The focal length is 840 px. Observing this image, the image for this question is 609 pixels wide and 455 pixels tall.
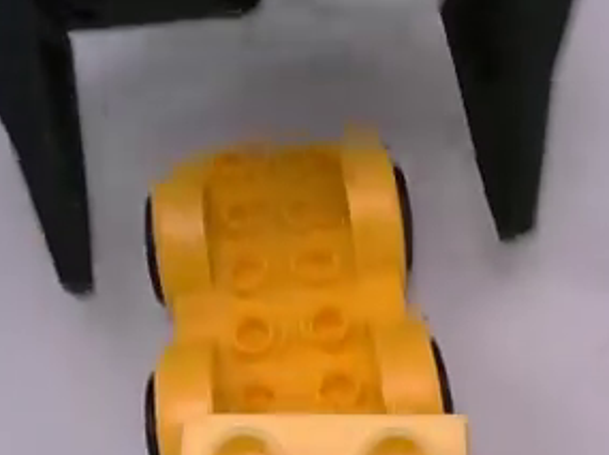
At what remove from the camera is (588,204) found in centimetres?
22.0

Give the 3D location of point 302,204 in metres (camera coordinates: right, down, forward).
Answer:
(0.000, -0.005, 0.193)

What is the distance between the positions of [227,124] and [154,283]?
0.207ft

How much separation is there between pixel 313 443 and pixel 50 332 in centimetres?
12.9

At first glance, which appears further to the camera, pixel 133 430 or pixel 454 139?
pixel 454 139

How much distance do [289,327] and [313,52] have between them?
112 millimetres

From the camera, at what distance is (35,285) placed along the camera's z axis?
21.5cm

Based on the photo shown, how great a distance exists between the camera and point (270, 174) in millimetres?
197

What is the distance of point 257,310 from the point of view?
0.585ft

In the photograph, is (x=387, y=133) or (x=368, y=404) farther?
(x=387, y=133)

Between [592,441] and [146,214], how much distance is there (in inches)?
4.94

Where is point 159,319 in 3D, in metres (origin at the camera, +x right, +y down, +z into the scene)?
(-0.036, 0.023, 0.207)

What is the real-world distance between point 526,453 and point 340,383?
0.156 ft

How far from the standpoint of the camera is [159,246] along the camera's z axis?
0.18m

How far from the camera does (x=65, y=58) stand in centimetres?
19.2

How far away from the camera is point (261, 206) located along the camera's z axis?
19.3 cm

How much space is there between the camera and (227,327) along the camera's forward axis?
0.18 m

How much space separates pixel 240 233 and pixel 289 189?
1.6cm

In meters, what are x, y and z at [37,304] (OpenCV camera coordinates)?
(-0.067, 0.020, 0.211)

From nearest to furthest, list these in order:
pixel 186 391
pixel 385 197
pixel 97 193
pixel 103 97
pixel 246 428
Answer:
pixel 246 428 → pixel 186 391 → pixel 385 197 → pixel 97 193 → pixel 103 97

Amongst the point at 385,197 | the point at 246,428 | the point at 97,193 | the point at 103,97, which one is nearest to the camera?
the point at 246,428

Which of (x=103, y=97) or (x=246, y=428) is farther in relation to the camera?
(x=103, y=97)

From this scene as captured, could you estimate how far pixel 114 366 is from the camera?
0.655ft
